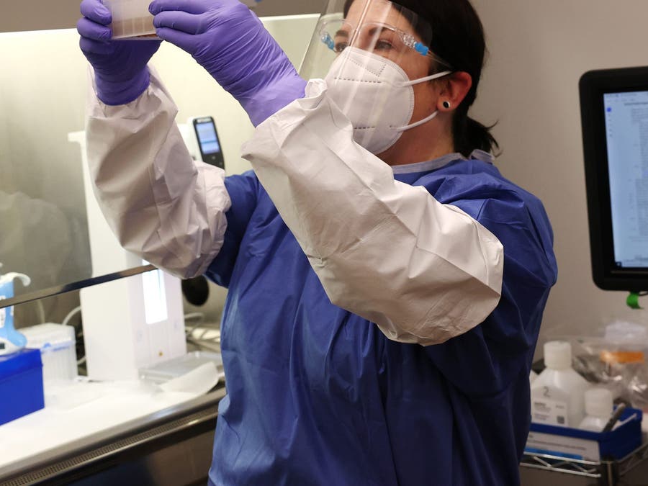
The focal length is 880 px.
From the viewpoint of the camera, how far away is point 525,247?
1066 mm

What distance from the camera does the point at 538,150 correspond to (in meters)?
2.35

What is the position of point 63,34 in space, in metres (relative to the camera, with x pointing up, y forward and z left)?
(0.40, 1.67, 0.50)

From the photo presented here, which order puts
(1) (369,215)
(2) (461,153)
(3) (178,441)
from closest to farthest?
(1) (369,215), (2) (461,153), (3) (178,441)

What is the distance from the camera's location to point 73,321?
2178 mm

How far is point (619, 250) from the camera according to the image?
5.68 ft

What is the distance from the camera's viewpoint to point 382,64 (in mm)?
1169

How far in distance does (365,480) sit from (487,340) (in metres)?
0.26

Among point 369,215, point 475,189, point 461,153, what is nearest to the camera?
point 369,215

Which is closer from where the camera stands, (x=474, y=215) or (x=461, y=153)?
(x=474, y=215)

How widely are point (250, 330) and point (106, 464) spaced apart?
1.56 ft

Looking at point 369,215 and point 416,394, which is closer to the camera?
point 369,215

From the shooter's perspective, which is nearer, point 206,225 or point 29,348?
point 206,225

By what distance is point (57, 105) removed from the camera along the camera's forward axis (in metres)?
1.71

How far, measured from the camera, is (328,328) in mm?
1161

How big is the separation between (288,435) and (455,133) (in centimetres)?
52

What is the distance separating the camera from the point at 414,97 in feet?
4.00

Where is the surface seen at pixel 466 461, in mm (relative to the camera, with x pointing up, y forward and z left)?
(-294, 1184, -193)

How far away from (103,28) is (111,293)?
899 millimetres

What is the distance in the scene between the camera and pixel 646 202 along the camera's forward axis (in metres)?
1.71

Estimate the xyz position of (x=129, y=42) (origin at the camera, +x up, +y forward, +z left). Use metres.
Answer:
(0.27, 1.18, 0.26)

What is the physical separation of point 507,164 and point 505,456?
4.32 ft

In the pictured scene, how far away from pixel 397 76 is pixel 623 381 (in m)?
1.10
